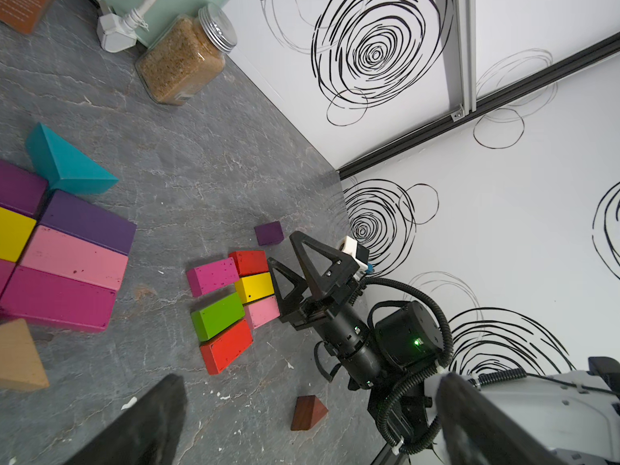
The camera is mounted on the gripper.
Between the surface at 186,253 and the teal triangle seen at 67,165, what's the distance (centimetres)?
12.9
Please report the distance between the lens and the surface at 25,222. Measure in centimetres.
17.9
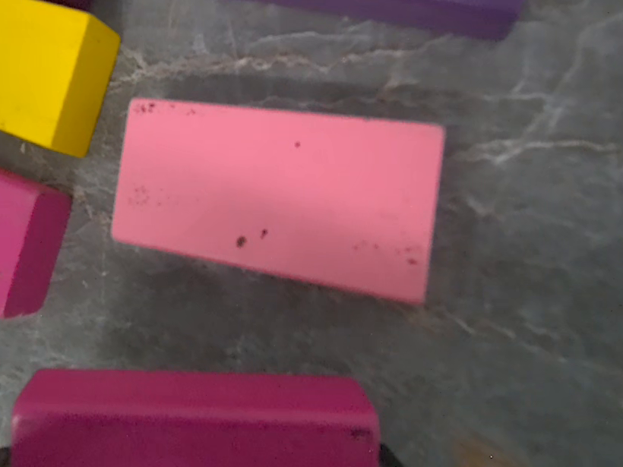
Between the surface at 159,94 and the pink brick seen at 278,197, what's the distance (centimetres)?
4.2
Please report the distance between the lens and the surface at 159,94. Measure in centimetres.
11.4
